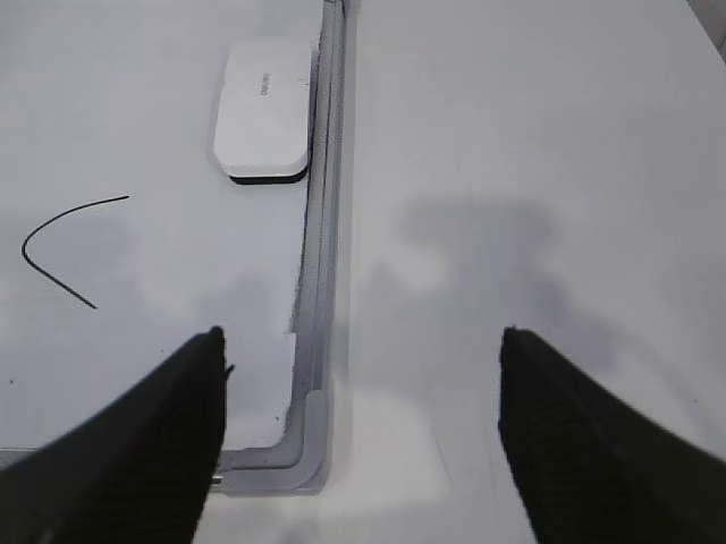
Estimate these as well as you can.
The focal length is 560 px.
**Could you estimate how far the white table near <511, 136> is from the camera? Reply in plain English.**
Around 41.3 centimeters.

**Tell me how far into the scene the point at <137, 85> sits, measured from the camera. Reply in plain English.**
About 43.7 centimeters from the camera.

**Can you tell how far the point at <166, 485> is from the camera? Reply in plain English.**
8.9 centimeters or so.

**Depth of the point at <53, 211> from the viewer? Reply in plain English.**
Estimated at 36.6 centimeters.

**How far is the point at <647, 387> from me, looking through this camera? Reply in plain English.**
About 30.5 centimeters from the camera.

**What's the depth of the point at <45, 307> in this frame? Reply in plain English.**
Roughly 32.6 centimeters.

